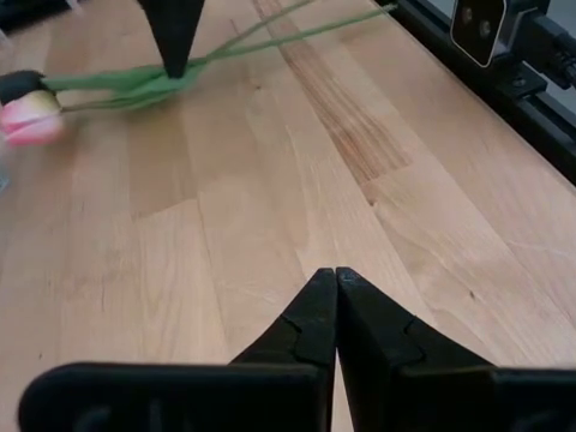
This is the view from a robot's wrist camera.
nearer the camera, point (33,59) or point (562,77): point (562,77)
point (399,33) depth (cm): 30
farther target (point (163,73), point (220,321)): point (163,73)
true distance point (163,73) to point (562,77) (cm): 27
point (1,307) distance from lens (cm): 24
